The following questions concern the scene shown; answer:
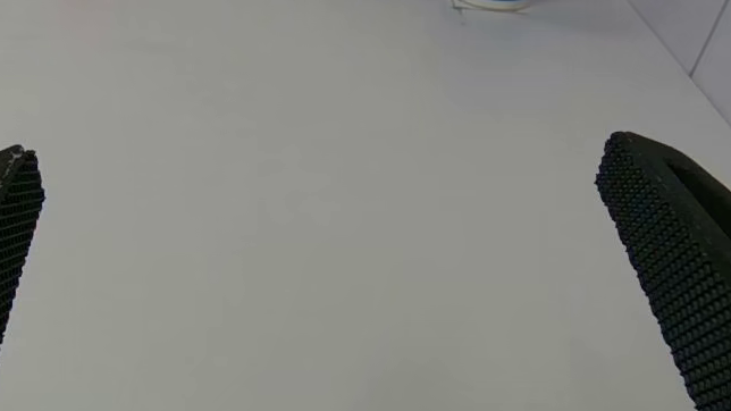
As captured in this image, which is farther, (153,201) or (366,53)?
(366,53)

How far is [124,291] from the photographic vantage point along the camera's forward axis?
0.274 m

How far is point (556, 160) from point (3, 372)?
275 mm

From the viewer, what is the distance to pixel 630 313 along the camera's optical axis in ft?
1.016

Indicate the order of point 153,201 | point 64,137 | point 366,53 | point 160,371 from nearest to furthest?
point 160,371 < point 153,201 < point 64,137 < point 366,53

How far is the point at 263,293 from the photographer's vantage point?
0.286 metres

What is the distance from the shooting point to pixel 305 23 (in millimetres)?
468

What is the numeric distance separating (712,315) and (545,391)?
18.0cm

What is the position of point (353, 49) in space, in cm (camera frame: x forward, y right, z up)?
(44.9, -0.9, 9.4)

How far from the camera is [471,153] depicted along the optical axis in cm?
38.1

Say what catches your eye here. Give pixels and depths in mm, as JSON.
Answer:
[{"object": "bare tabletop", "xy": [259, 150], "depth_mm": 357}]

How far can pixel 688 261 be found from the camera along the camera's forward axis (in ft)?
0.346

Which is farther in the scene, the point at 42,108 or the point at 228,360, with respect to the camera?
the point at 42,108

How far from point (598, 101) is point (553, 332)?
19.0 cm

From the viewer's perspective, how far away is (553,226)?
34.5cm

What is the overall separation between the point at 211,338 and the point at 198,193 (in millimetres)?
84

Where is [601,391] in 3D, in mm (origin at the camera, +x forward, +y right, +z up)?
(276, 82, -66)

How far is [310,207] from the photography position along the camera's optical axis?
1.081 ft
